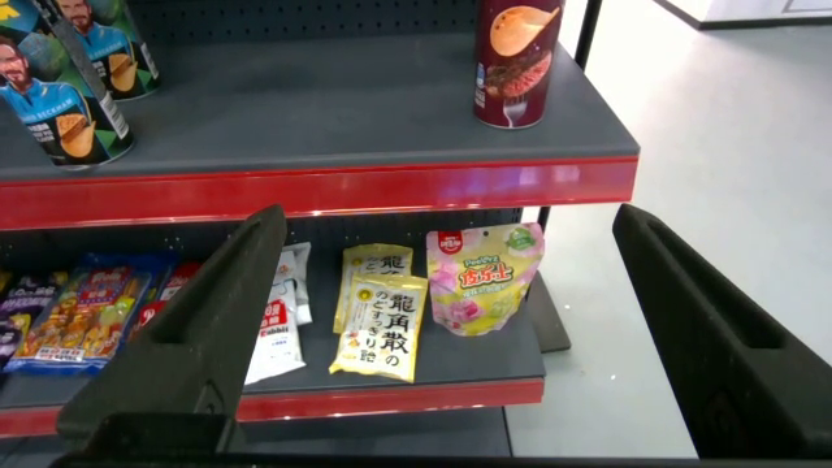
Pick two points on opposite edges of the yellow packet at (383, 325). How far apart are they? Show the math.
Physical span ≈ 12.2 cm
Opposite edges: (347, 320), (418, 331)
Span in the image = √((418 - 347)² + (331 - 320)²) = 72 px
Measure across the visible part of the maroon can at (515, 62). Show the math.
Physical span ≈ 6.2 cm
Opposite edges: (477, 60), (551, 65)
Span in the image = √((551 - 477)² + (65 - 60)²) = 74 px
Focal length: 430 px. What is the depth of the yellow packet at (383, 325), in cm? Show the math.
Depth = focal length · physical span / span in the image = 430 · 12.2 / 72 = 72.9 cm
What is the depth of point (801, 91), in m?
2.40
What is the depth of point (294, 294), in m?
0.74
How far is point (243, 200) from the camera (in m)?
0.35
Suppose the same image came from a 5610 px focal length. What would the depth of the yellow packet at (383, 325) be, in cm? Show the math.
Depth = focal length · physical span / span in the image = 5610 · 12.2 / 72 = 950.6 cm
